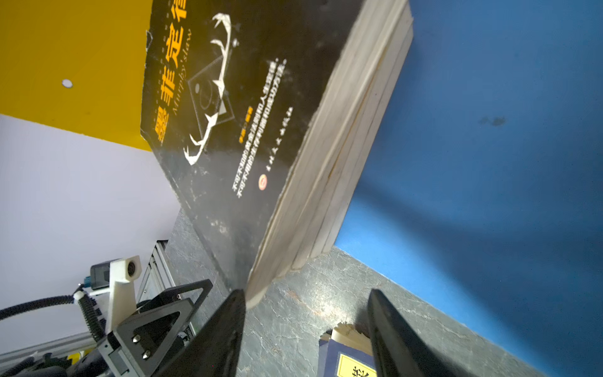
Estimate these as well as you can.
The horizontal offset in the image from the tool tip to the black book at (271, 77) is 13 mm to the left.
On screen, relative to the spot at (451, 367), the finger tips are higher.
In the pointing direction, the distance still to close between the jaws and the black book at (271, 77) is 41 mm.
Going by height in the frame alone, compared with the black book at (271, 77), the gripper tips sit lower.
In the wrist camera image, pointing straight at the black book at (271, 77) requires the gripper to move up.
